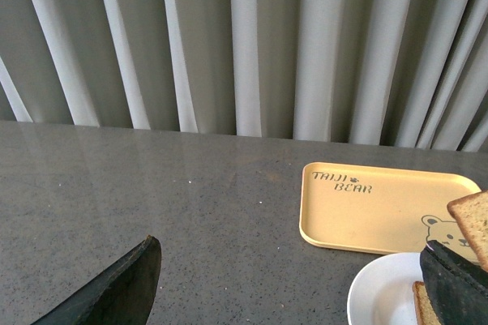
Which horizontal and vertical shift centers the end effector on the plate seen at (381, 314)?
12.4 centimetres right; 23.0 centimetres down
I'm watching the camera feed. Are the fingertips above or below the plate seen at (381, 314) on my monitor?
above
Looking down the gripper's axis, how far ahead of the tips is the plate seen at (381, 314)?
15.1 centimetres
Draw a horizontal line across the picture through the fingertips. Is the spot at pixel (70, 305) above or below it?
below
